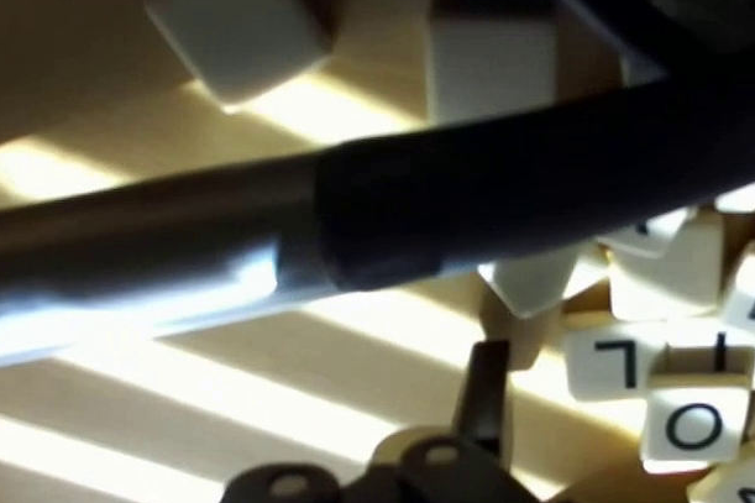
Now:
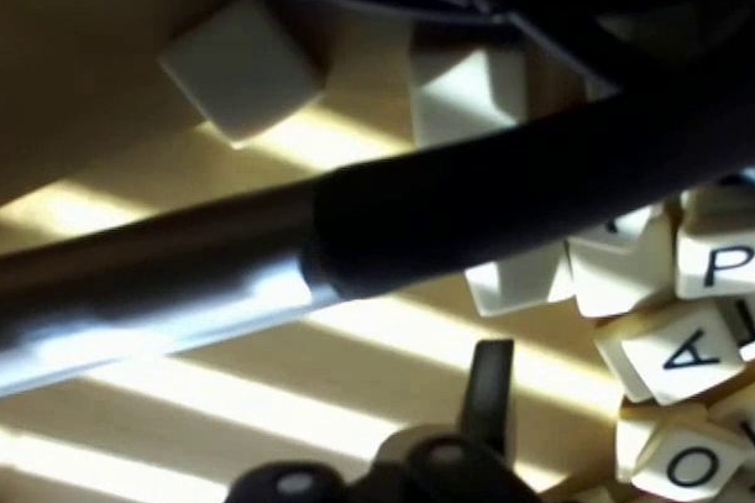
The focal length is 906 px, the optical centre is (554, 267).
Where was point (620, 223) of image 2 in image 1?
[652, 224]
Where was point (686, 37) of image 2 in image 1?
[737, 20]
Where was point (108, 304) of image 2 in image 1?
[73, 281]
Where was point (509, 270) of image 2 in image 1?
[528, 269]
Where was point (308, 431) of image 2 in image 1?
[297, 429]
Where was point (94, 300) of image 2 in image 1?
[57, 276]
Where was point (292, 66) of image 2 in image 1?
[295, 23]
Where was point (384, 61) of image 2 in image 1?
[401, 24]
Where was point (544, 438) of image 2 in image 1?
[547, 445]
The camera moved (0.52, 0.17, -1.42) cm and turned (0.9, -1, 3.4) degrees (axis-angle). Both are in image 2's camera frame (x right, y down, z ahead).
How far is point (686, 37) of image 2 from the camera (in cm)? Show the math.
Match in image 1: (737, 20)
Lens distortion: small
Corrected for the turn = (737, 20) rotated by (-0.9, 1, -3.4) degrees = (738, 24)
Parallax in x = 738 − 686 = 52 px
Pixels from centre = 738 − 554 = 184 px
Depth = (focal length × move right − pixels from centre × move ahead) / parallax = (906 × 0.52 − 184 × (-1.42)) / 52 = (471.12 − (-261.28)) / 52 = 732.4 / 52 = 14.1 cm
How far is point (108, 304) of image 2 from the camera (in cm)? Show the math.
Match in image 1: (73, 281)
Lens distortion: small
Corrected for the turn = (73, 281) rotated by (-0.9, 1, -3.4) degrees = (95, 323)
Parallax in y = 323 − 304 = 19 px
Pixels from centre = 323 − 267 = 56 px
Depth = (focal length × move down − pixels from centre × move ahead) / parallax = (906 × 0.17 − 56 × (-1.42)) / 19 = (154.02 − (-79.52)) / 19 = 233.54 / 19 = 12.3 cm
